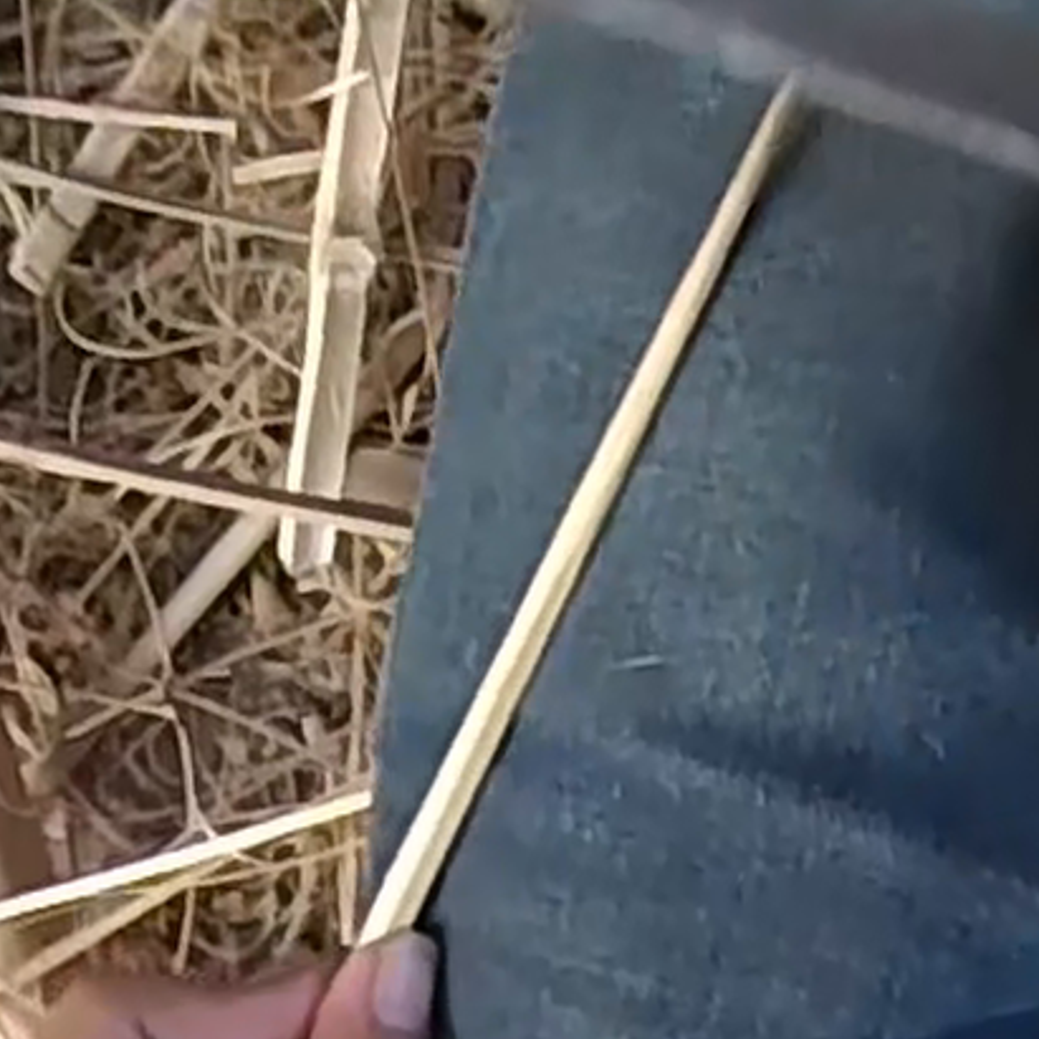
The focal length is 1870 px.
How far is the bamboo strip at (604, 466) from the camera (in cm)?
30.8
